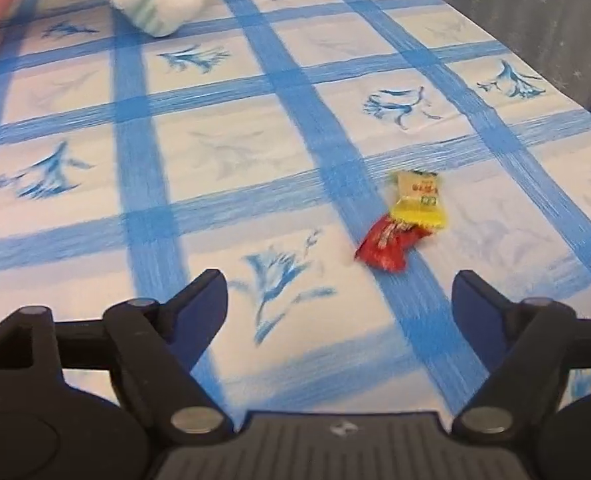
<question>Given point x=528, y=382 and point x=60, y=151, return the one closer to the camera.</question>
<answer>Point x=528, y=382</answer>
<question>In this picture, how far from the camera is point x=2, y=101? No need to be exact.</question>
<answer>Approximately 34 centimeters</answer>
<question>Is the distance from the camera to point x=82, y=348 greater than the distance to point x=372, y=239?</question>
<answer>No</answer>
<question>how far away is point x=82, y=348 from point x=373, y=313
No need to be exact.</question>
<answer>Approximately 16 centimeters</answer>
